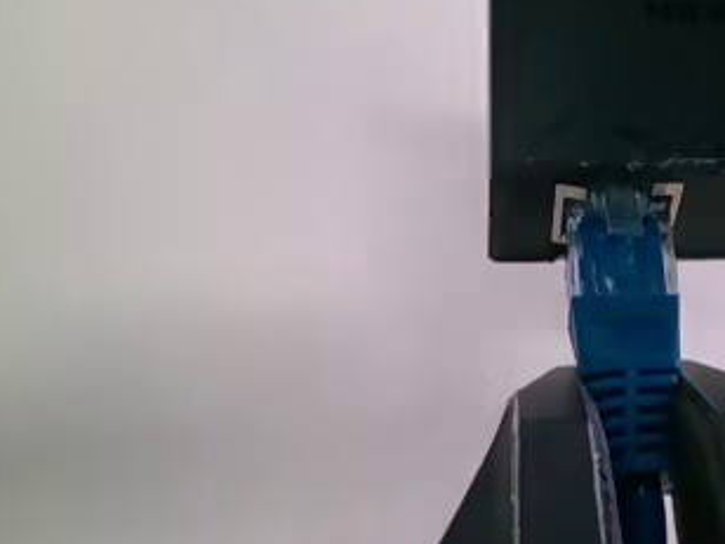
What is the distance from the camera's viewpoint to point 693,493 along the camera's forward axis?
7.6cm

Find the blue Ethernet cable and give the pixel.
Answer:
(627, 356)

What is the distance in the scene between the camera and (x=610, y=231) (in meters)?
0.099

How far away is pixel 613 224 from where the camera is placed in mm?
100

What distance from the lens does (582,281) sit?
97 mm

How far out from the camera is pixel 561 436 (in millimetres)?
80

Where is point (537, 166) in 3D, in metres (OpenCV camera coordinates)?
(0.019, -0.012, 0.102)

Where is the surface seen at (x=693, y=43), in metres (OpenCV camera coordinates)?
(0.038, -0.026, 0.104)

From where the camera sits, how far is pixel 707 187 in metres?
0.099

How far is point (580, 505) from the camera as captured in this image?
6.8cm

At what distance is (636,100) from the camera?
0.102m
